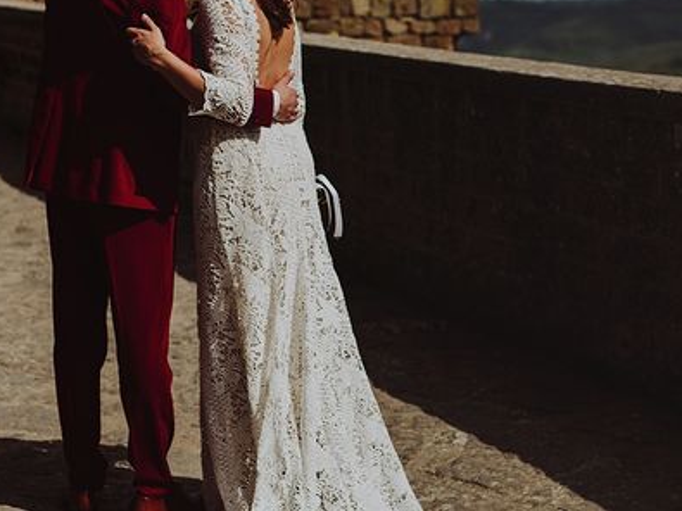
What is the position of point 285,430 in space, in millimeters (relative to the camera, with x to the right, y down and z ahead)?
(-151, 478, 4223)

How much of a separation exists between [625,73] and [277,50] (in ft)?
7.24

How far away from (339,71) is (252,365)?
3742 mm

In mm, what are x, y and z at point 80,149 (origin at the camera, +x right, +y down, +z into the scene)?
(-718, -292, 4234)

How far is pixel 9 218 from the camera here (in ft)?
32.0

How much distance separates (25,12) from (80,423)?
945 centimetres

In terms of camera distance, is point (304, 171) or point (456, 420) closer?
point (304, 171)

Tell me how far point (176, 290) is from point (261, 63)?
3.65m

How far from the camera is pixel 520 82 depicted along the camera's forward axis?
6.36m

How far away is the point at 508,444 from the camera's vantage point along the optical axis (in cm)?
544

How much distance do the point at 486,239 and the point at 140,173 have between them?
274 centimetres

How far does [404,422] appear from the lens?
18.8ft

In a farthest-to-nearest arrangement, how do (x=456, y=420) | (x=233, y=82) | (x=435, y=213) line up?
(x=435, y=213) → (x=456, y=420) → (x=233, y=82)

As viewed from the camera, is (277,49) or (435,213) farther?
(435,213)

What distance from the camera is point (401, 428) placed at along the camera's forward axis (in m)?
5.64

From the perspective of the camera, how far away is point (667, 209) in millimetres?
5593

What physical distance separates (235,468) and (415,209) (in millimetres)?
3116

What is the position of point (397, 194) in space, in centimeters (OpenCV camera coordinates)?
(27, -29, 740)

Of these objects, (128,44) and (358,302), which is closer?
(128,44)

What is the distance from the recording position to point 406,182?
24.0 ft

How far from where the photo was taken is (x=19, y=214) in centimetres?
986

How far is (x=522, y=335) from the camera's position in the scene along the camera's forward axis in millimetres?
6569

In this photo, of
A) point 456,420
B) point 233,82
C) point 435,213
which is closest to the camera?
point 233,82
